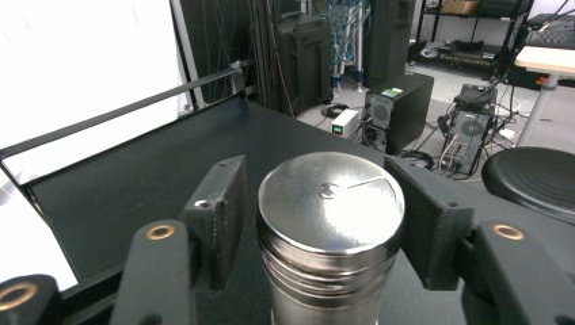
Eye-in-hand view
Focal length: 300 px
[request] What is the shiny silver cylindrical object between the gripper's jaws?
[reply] A metal container with a lid
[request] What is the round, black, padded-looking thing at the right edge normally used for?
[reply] Sitting on
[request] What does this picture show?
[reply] A shiny metal container with a round lid sits between the dark jaws of a gripper on a black surface, with computer equipment and cables in the background.
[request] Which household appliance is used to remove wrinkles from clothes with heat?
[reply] An iron
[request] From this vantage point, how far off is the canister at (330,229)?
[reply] 0.2 ft
